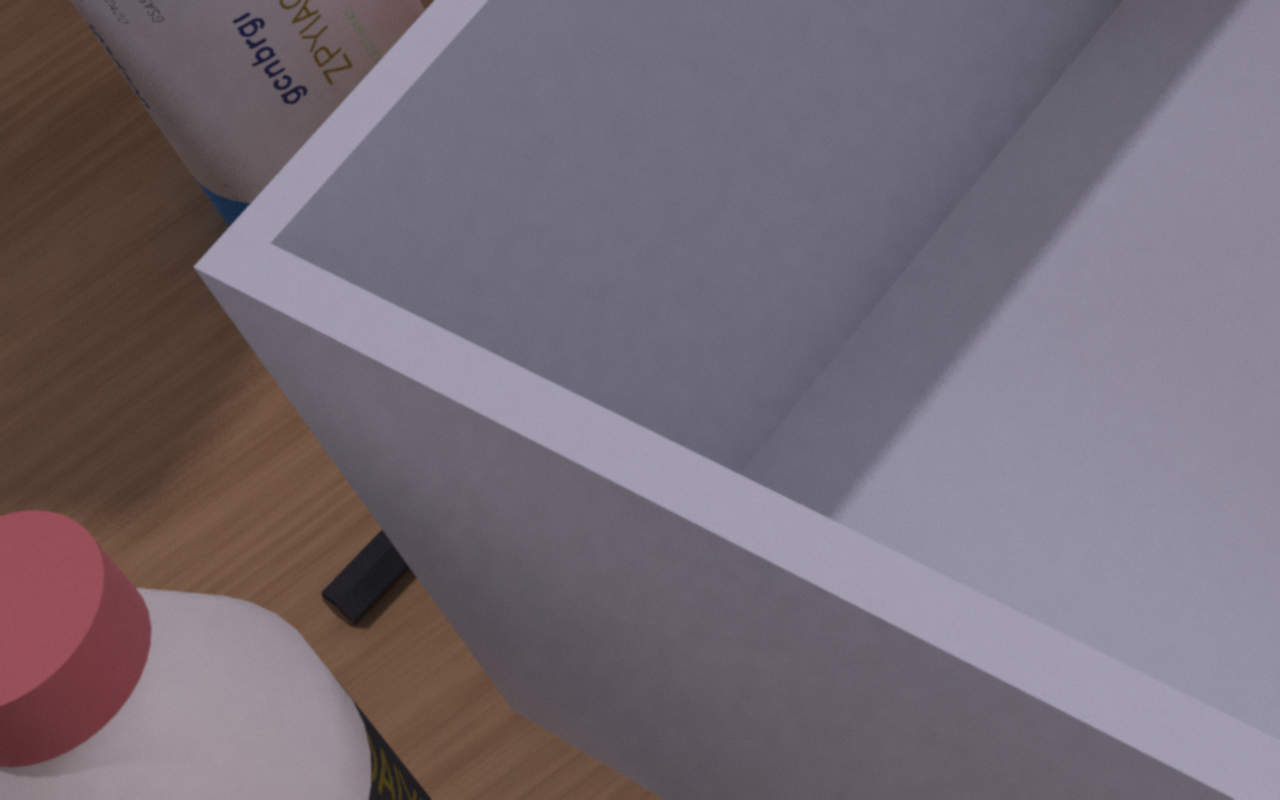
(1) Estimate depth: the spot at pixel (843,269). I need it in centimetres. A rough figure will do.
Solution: 53 cm.
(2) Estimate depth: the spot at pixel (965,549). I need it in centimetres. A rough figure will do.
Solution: 50 cm.
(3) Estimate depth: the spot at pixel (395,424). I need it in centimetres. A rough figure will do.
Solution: 43 cm.
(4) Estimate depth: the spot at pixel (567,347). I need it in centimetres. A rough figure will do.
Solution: 48 cm.
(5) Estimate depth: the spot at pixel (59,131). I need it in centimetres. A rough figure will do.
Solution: 65 cm.
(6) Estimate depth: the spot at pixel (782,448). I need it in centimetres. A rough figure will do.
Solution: 53 cm.
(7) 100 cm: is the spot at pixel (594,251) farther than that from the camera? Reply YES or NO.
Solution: NO.
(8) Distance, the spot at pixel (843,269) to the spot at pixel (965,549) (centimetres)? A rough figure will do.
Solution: The distance is about 6 cm.
